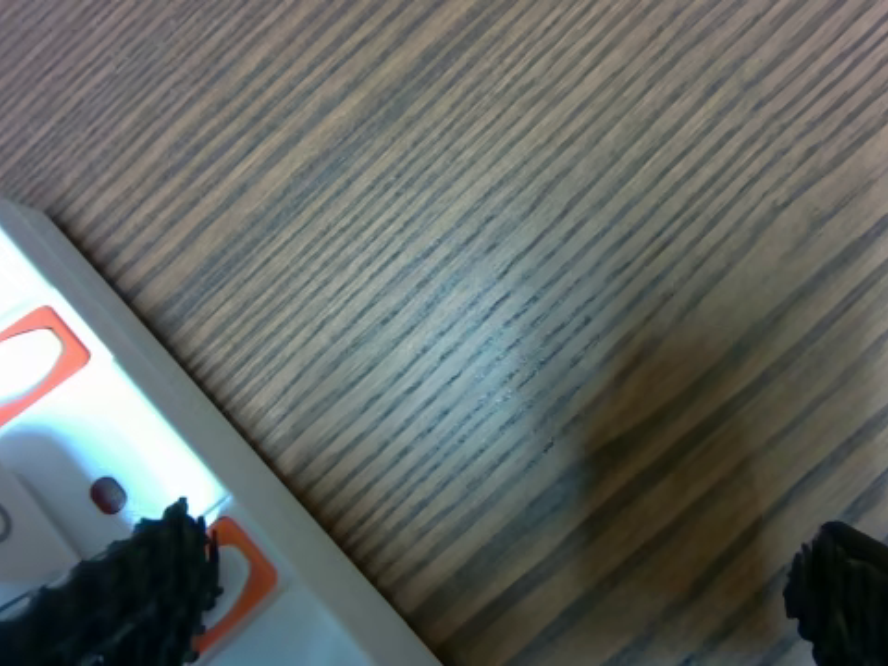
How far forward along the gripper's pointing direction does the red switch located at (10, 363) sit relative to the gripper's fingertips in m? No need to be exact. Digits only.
0.02
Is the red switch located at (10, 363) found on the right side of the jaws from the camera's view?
nope
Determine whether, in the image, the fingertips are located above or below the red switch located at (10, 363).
below
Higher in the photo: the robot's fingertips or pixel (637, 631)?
the robot's fingertips
